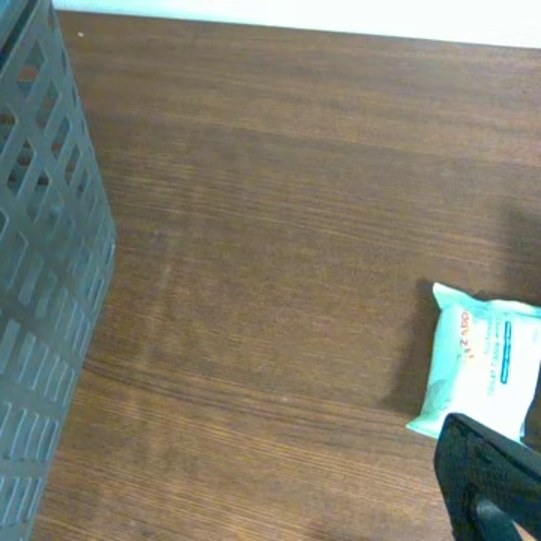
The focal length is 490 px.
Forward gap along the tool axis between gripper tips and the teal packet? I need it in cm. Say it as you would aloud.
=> Twenty-one centimetres.
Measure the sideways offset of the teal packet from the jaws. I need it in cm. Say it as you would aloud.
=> Twenty-one centimetres to the right.
